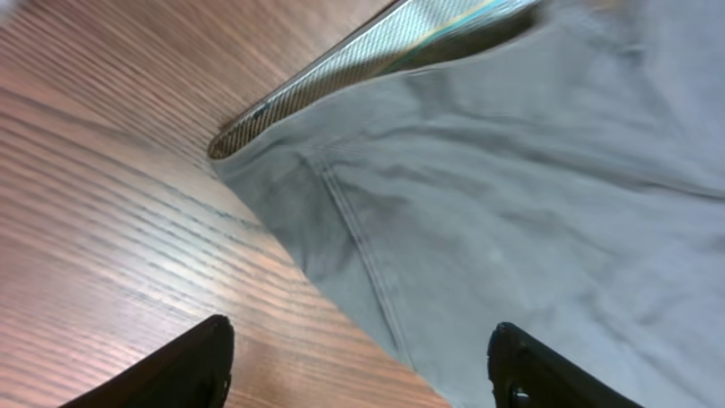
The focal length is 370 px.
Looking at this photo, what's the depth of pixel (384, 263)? 22.8 centimeters
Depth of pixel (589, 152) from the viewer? 22.5 centimeters
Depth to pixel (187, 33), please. 16.5 centimeters
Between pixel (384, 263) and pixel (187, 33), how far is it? 16.0 centimeters
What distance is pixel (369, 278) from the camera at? 23.0 centimeters
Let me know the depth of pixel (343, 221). 21.3 centimeters
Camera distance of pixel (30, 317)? 20.1 centimeters
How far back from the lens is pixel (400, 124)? 19.8 centimeters
